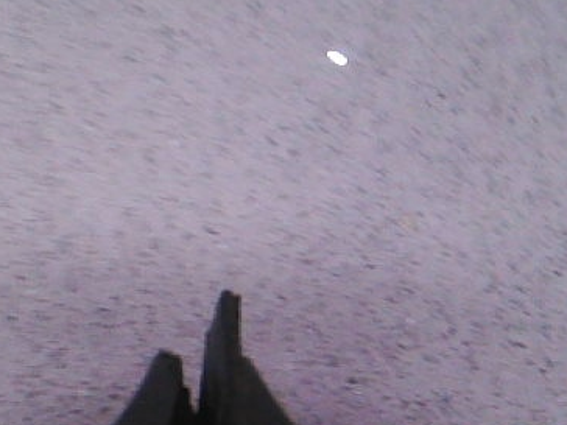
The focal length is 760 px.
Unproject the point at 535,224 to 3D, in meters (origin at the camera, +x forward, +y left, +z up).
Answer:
(0.335, -0.105, -0.006)

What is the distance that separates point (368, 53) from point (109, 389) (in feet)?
0.63

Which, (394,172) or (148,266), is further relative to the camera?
(394,172)

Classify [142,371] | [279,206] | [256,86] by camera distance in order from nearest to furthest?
[142,371] → [279,206] → [256,86]

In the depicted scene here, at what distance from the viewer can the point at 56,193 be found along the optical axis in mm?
317

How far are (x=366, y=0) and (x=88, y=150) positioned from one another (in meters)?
0.15

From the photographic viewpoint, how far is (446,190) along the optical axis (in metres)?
0.34

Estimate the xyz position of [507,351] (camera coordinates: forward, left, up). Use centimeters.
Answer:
(31.2, -8.8, -5.5)

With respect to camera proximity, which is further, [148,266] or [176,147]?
[176,147]

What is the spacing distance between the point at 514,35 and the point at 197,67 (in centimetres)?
14.9

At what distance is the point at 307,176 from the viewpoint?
332 mm

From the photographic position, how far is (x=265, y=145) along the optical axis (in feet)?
1.10

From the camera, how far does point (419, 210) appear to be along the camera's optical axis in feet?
1.09

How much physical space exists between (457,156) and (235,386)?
259 mm

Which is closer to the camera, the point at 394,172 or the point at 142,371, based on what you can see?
the point at 142,371

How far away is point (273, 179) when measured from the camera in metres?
0.33

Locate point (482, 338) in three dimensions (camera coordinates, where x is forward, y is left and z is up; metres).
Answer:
(0.313, -0.079, -0.050)

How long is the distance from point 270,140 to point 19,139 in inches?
4.31

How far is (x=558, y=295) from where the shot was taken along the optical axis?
0.32 meters

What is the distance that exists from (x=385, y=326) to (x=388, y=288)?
16 millimetres

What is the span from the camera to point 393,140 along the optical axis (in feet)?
1.13

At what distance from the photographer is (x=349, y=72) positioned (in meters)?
0.36

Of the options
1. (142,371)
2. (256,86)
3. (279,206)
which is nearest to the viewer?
(142,371)
